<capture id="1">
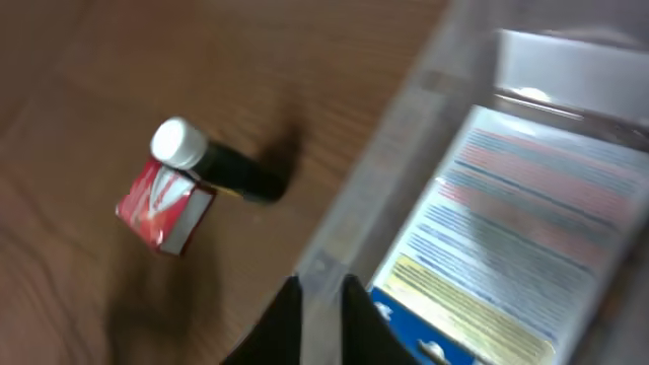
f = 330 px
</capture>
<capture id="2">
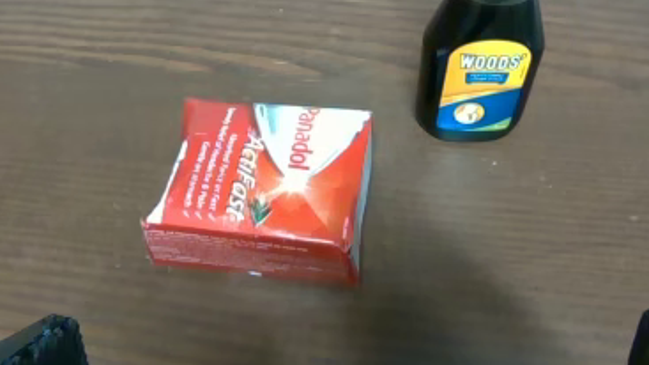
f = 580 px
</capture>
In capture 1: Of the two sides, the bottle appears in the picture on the left.
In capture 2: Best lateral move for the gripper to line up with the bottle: right.
